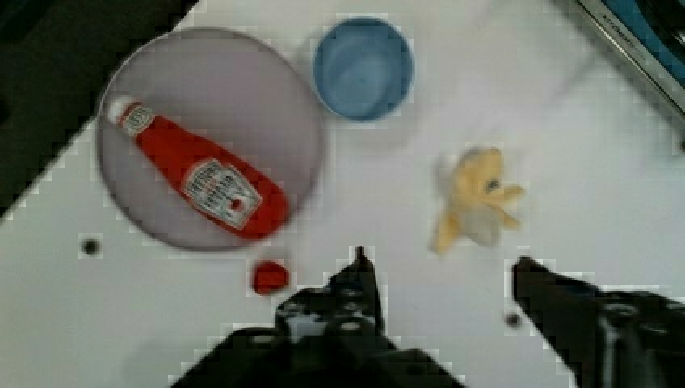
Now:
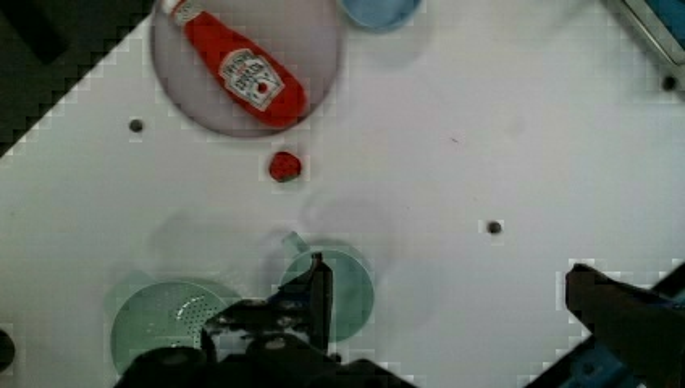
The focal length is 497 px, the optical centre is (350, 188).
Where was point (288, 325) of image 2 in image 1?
on the gripper
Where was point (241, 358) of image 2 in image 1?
on the gripper
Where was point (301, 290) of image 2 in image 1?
on the gripper
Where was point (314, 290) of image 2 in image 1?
on the gripper
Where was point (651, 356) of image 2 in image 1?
on the gripper
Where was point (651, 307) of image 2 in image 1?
on the gripper
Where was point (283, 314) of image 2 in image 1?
on the gripper
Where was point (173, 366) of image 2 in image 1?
on the gripper
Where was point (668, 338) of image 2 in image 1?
on the gripper
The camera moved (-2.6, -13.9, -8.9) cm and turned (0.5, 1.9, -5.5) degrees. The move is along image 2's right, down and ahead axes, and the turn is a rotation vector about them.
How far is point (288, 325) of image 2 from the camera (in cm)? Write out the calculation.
Match in image 1: it moves with the camera, so can't triangulate
Depth by eye: about 11.2 cm
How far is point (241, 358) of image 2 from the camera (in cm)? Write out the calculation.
Match in image 1: it moves with the camera, so can't triangulate
Depth by eye: about 10.4 cm
